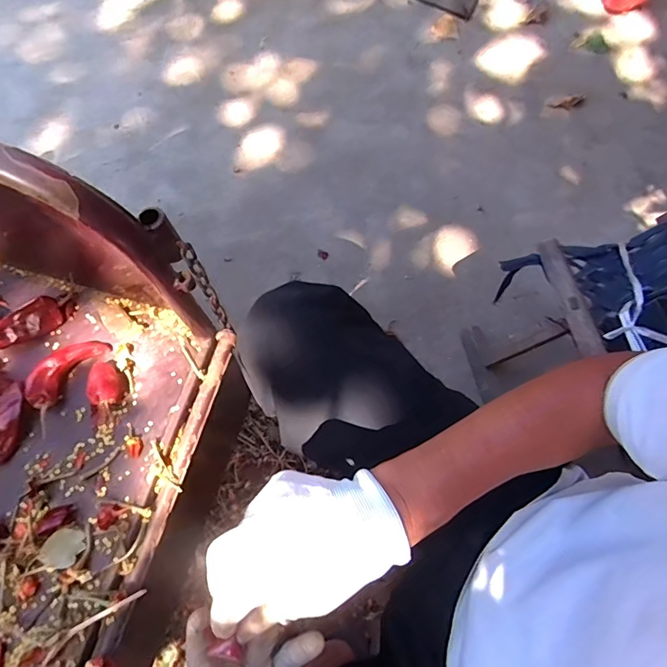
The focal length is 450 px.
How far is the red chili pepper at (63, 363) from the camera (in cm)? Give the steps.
Endpoints: (34, 408), (103, 342)
True span ~ 8.8 cm
Span in pixels = sqrt((103 - 34)**2 + (408 - 342)**2) = 95 px
Distance from the camera = focal length * true span / span in pixels = 450 * 8.8 / 95 = 41.7 cm
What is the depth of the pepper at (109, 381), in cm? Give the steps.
Endpoints: (107, 361), (107, 407)
True span ~ 4.2 cm
Span in pixels = 407 - 361 = 46 px
Distance from the camera = focal length * true span / span in pixels = 450 * 4.2 / 46 = 41.1 cm
